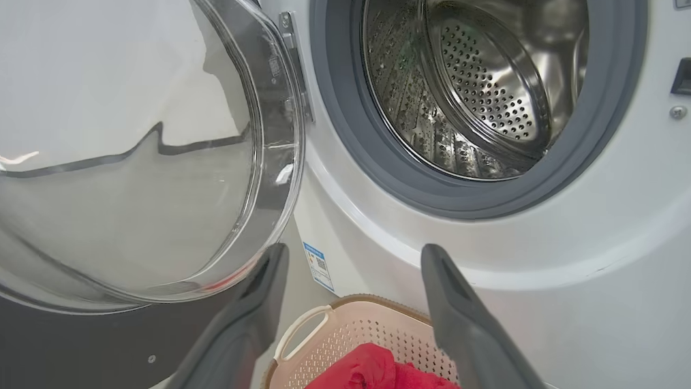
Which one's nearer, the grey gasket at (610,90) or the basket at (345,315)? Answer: The grey gasket.
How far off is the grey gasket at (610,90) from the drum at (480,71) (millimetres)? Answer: 423 mm.
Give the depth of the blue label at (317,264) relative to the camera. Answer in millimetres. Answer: 642 mm.
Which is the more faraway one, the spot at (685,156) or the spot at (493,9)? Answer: The spot at (493,9).
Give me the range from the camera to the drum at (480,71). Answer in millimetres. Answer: 599 mm.
